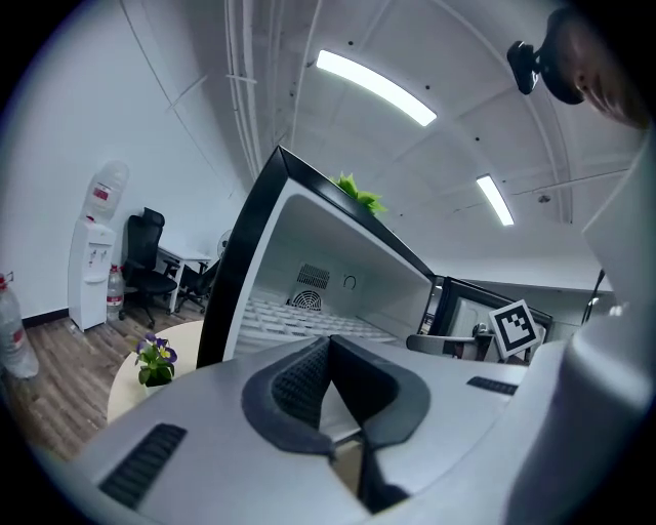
> Give the depth of the surface at (188, 278) relative to the camera. In cm, please.
182 cm
> Which of the two, the surface at (199, 197) or the surface at (296, 251), is further from the camera?
the surface at (199, 197)
> the surface at (346, 292) further from lens than the surface at (370, 184)
no
